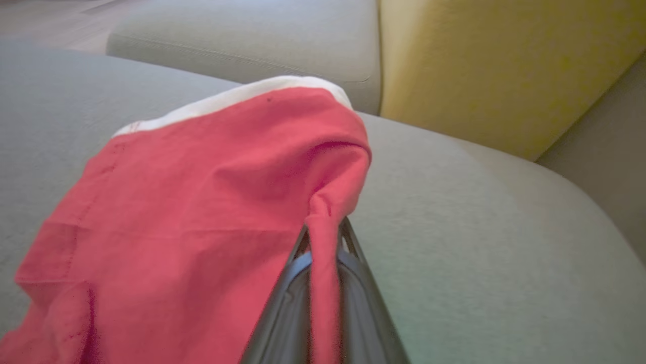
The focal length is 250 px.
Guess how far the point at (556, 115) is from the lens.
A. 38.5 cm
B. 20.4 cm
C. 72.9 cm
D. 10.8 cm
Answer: A
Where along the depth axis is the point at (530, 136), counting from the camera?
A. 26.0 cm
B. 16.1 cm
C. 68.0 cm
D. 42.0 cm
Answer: D
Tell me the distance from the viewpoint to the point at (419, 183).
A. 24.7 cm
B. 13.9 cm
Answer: A
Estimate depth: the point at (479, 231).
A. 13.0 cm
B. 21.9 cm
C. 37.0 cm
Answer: B
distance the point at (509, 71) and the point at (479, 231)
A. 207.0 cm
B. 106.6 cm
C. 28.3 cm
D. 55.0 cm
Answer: C
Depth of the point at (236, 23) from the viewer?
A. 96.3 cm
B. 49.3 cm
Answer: B
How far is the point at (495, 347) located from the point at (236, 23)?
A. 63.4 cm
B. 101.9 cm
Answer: A
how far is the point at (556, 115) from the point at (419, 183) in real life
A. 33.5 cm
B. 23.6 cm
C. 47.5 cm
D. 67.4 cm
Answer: A
